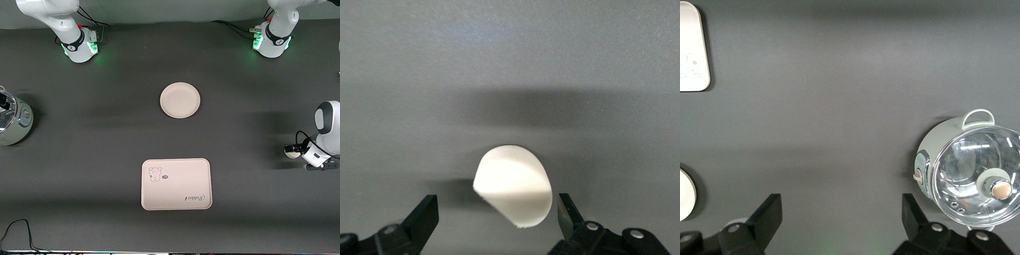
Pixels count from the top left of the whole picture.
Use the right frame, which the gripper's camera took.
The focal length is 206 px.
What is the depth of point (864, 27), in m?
0.524
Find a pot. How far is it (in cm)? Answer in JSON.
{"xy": [970, 169], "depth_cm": 53.8}
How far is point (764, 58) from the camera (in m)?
0.543
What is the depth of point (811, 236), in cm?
64.3
